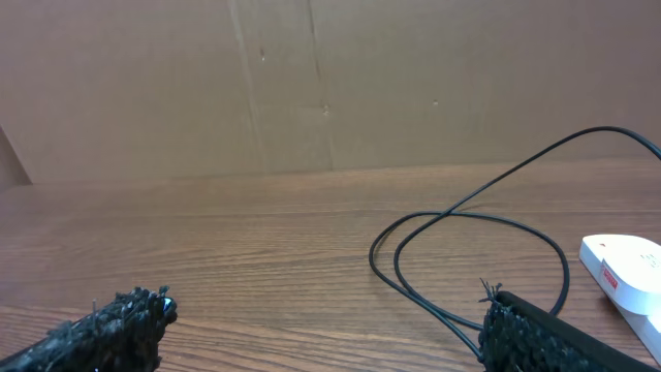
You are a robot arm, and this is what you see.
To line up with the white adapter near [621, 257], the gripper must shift right.
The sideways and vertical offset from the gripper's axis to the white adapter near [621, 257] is 24 cm right and 10 cm down.
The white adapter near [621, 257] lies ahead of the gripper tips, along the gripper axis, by 15 cm.
